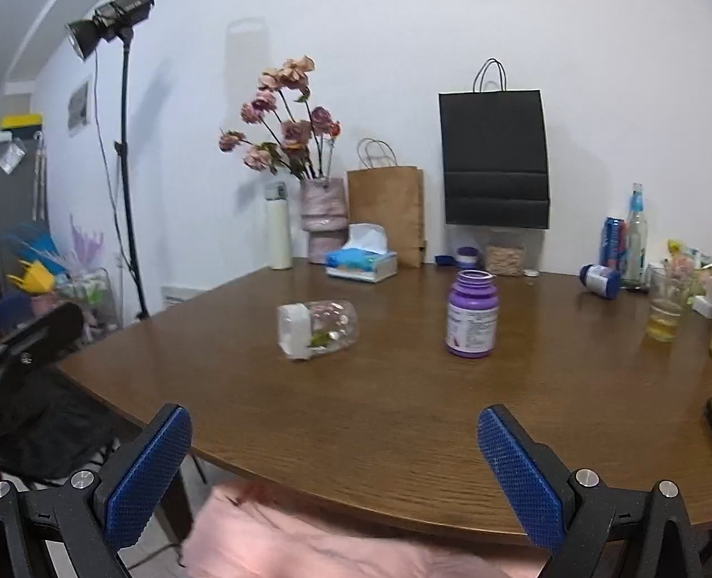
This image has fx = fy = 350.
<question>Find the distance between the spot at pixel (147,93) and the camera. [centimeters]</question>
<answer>115.1 centimeters</answer>
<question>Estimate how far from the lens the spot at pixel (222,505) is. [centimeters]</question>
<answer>25.8 centimeters</answer>
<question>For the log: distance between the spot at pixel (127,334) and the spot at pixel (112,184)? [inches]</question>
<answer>54.2 inches</answer>
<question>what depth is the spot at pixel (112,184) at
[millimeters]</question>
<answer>1386 millimeters</answer>
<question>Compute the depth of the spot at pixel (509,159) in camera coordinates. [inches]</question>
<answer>26.5 inches</answer>
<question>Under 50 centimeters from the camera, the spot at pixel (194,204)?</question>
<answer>no</answer>
